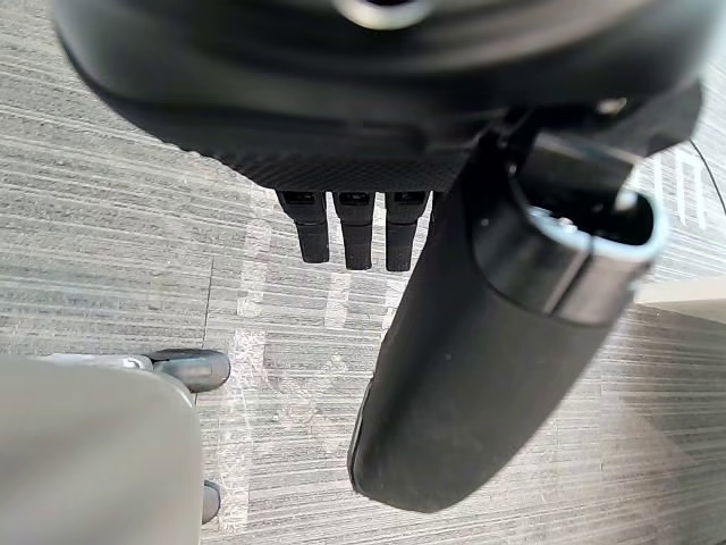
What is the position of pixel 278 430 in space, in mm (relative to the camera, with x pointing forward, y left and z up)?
(593, 175, -248)

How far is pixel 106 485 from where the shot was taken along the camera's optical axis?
0.404 ft

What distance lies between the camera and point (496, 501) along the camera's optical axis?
0.735 meters

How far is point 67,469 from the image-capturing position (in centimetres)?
11.7

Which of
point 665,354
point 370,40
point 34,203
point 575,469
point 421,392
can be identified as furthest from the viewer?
point 665,354

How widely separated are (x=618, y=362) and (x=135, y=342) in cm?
112.0

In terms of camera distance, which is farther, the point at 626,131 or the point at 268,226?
the point at 268,226

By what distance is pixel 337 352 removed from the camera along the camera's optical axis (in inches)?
25.47

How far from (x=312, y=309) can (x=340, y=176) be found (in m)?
0.582

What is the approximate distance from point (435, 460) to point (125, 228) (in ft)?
2.040

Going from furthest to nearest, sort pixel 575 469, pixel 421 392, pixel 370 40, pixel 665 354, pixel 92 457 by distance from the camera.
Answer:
pixel 665 354
pixel 575 469
pixel 92 457
pixel 421 392
pixel 370 40

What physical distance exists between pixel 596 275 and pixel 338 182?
51mm

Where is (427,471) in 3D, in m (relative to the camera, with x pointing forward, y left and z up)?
(0.072, -0.010, -0.039)

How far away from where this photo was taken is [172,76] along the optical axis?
4.2 cm

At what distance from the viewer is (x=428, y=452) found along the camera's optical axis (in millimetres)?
69

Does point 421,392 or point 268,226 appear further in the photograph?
point 268,226

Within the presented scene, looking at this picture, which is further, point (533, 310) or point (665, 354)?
point (665, 354)

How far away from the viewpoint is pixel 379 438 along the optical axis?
0.244 ft

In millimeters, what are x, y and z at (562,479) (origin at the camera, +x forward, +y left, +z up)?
(811, -439, -456)

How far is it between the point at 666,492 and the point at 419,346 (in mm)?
1342

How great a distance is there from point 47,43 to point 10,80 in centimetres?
8.2

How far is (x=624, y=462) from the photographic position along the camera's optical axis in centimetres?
90.0

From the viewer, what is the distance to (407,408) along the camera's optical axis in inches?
2.59
